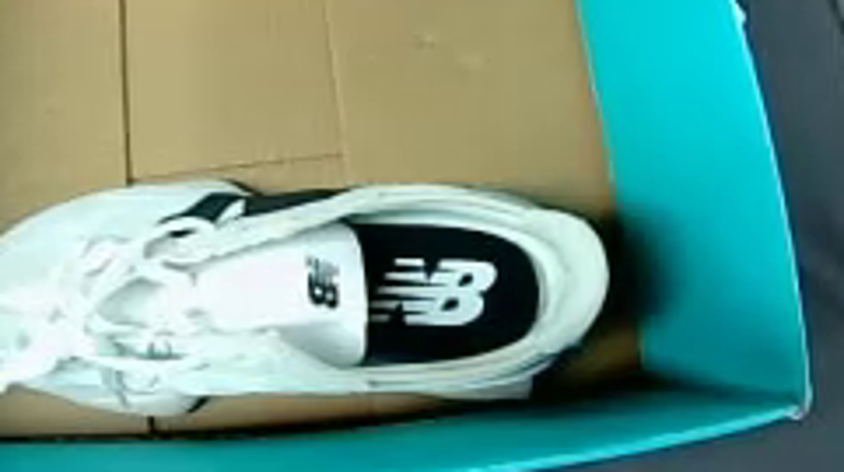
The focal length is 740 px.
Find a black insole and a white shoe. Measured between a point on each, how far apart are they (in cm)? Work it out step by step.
Black insole: pixel (453, 291), depth ≈ 31.9 cm
White shoe: pixel (148, 298), depth ≈ 28.8 cm
Difference in the image plane ≈ 12.6 cm
Depth difference = 31.9 - 28.8 = 3.1 cm
Distance = sqrt(difference in the image plane^2 + depth difference^2) = sqrt(12.6^2 + 3.1^2) = 13.0 cm
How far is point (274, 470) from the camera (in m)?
0.236
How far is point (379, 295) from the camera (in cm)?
31.2
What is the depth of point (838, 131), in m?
0.382
